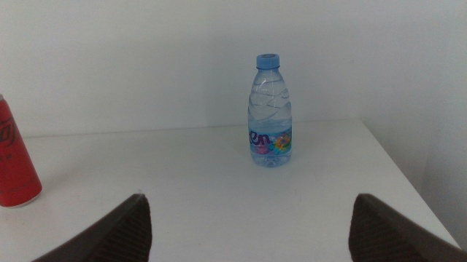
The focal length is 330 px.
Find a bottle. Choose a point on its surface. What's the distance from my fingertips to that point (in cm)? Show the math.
Where the fingertips would meet: at (251, 218), depth: about 11.9 cm
Bottle: at (270, 105), depth: about 46.4 cm
Ahead = object depth - fingertip depth = 46.4 - 11.9 = 34.5 cm
Right of the fingertips: about 4.5 cm
Down from the fingertips: about -6.7 cm
Straight-line distance = sqrt(ahead^2 + right^2 + down^2) = sqrt(34.5^2 + 4.5^2 + (-6.7)^2) = 35.4 cm
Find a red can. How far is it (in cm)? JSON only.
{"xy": [20, 183], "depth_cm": 45.8}
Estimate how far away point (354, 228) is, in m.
0.12
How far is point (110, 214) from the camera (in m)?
0.10
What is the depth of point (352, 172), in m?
0.49
